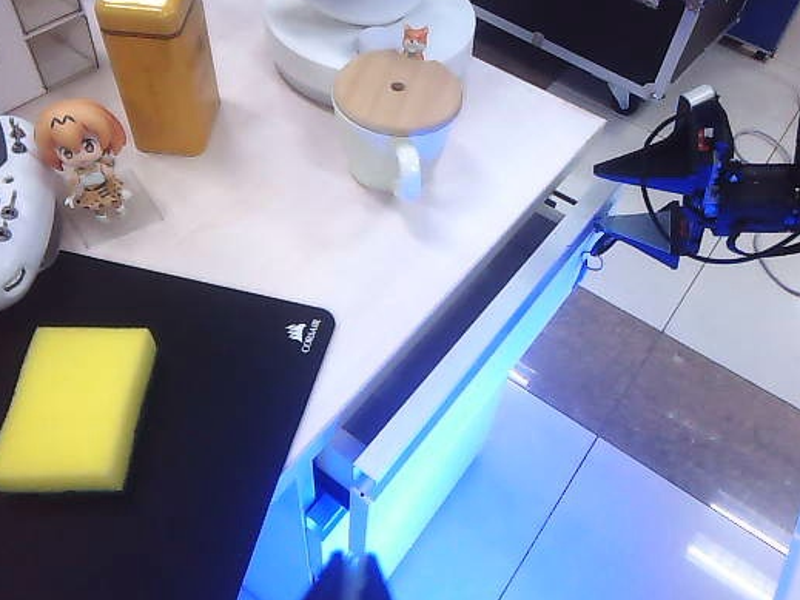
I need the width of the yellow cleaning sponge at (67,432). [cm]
Somewhere near 7.2 centimetres.
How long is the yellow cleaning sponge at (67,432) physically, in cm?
10.1 centimetres end to end.
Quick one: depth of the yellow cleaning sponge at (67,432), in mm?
Roughly 401 millimetres from the viewpoint.
